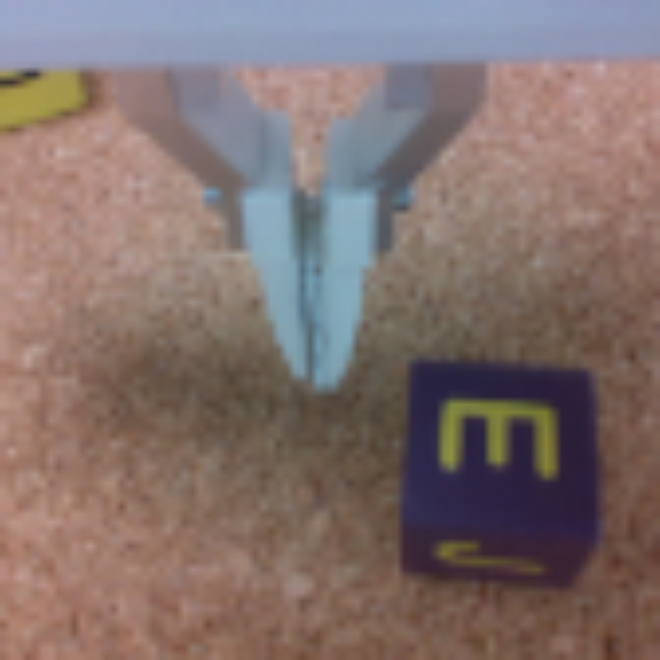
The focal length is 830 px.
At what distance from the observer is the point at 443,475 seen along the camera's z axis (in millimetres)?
154

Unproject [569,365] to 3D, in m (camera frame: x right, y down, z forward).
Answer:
(0.056, 0.008, 0.201)

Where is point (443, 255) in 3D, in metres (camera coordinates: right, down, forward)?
(0.028, -0.020, 0.219)

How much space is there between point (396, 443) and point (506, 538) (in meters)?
0.048

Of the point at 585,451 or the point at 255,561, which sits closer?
the point at 585,451

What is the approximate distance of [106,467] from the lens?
195 mm

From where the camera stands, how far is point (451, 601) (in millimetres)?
175

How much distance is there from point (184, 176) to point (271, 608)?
12.4cm

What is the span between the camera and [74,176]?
241 millimetres

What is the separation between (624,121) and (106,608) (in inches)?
7.39

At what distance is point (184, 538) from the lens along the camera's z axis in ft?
0.609

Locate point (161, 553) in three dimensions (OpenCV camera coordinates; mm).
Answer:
(-39, 50, 184)

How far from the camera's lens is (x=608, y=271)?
21.4 centimetres

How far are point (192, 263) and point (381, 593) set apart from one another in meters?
0.100

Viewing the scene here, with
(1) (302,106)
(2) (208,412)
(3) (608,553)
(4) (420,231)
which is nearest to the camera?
(3) (608,553)

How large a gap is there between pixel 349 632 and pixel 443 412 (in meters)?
0.052

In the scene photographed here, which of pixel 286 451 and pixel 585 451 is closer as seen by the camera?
pixel 585 451

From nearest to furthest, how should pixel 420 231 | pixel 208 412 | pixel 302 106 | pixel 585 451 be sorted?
pixel 585 451 < pixel 208 412 < pixel 420 231 < pixel 302 106

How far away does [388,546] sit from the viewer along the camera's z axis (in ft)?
0.596

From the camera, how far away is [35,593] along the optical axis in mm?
182

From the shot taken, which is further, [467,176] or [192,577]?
[467,176]

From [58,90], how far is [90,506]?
0.127 meters

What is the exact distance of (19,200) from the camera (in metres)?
0.238
